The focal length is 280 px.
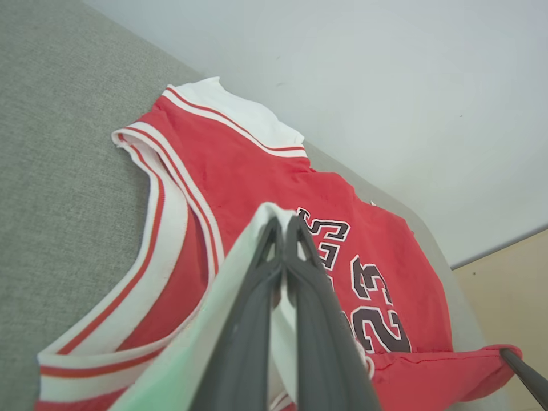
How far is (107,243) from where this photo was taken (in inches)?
6.12

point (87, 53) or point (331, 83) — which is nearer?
point (87, 53)

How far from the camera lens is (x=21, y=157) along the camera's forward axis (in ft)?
0.495

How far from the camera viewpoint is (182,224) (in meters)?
0.194

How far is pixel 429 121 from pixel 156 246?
0.644 m

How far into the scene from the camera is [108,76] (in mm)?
240

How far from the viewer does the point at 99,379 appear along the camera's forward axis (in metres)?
0.120

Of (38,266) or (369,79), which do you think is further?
(369,79)

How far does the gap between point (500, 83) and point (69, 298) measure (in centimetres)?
77.5

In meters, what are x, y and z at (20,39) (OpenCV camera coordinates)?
(-0.186, -0.122, 0.199)

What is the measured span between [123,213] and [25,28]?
0.176 metres

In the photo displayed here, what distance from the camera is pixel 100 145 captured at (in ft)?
0.622

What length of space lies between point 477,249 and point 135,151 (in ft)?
4.234

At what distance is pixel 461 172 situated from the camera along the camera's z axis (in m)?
0.736

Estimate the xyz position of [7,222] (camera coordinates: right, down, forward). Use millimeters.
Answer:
(-128, 8, 130)

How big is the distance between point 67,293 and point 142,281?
0.036 m

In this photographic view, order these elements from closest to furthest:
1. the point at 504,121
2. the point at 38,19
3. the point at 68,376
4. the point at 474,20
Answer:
1. the point at 68,376
2. the point at 38,19
3. the point at 474,20
4. the point at 504,121

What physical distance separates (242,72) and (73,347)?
0.469m

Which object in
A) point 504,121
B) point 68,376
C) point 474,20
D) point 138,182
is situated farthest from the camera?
point 504,121

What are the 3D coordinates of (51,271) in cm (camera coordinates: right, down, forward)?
(-10.7, 3.2, 13.1)

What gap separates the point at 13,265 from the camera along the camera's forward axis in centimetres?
12.2

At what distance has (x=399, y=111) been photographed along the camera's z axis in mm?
580

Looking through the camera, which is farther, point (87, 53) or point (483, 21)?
point (483, 21)
